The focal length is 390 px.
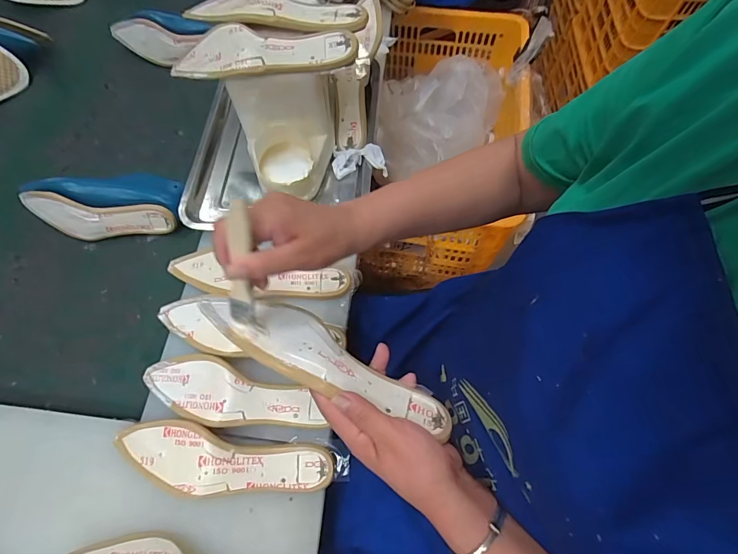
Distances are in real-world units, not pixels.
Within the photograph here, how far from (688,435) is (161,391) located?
525 millimetres

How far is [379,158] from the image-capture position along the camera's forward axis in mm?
634

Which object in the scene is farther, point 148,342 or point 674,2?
point 674,2

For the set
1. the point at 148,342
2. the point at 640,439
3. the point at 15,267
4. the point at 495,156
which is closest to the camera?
the point at 640,439

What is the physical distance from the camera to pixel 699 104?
0.734ft

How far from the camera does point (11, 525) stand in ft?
1.519

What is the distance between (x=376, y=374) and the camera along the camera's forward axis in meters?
0.366

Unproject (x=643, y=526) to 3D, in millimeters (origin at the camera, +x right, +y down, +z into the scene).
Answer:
(126, 115, 181)

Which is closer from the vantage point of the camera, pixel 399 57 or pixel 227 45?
pixel 227 45

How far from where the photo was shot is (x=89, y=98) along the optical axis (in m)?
0.814

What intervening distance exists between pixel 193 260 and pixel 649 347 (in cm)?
55.8

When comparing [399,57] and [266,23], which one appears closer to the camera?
[266,23]

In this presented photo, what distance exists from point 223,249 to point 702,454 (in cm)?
30.3

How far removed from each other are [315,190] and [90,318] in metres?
0.412

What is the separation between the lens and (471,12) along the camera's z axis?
1.003 metres

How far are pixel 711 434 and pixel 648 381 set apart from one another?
3.3cm

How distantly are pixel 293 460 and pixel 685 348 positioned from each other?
405 millimetres

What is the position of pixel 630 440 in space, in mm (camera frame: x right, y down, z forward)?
(129, 81, 194)

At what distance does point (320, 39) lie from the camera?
508mm

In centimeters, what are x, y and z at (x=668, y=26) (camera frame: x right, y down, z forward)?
(81.5, -68.0, 108.5)

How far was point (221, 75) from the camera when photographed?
19.84 inches

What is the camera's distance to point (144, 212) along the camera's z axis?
0.640m

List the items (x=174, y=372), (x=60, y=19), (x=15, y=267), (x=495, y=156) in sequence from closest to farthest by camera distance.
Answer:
(x=495, y=156) < (x=174, y=372) < (x=15, y=267) < (x=60, y=19)
